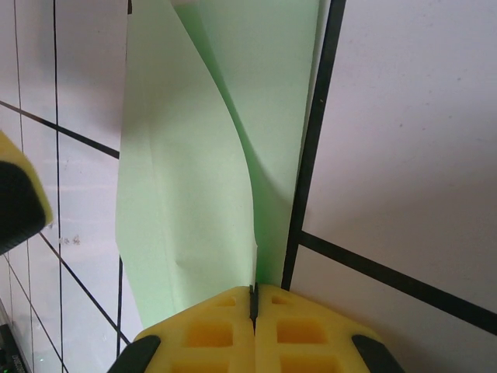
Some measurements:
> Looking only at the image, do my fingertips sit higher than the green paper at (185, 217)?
no
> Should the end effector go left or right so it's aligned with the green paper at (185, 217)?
left
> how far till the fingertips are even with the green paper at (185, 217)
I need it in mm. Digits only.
29
